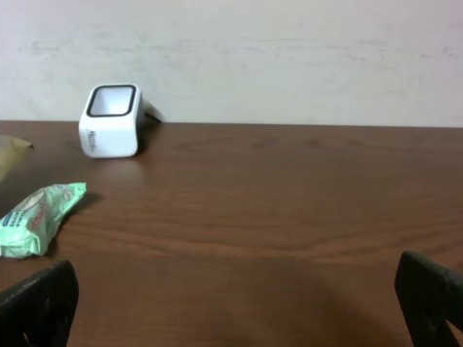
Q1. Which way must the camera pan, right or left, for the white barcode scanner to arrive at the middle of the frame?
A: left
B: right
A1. A

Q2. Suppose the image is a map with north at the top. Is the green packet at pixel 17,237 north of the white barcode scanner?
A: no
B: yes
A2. A

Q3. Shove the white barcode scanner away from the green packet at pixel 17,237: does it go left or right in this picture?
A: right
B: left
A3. A

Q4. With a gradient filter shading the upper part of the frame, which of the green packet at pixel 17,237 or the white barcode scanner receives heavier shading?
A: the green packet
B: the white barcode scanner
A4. B

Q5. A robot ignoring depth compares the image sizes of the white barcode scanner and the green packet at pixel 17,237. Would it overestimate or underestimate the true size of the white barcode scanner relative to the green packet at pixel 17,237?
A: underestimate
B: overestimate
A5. A

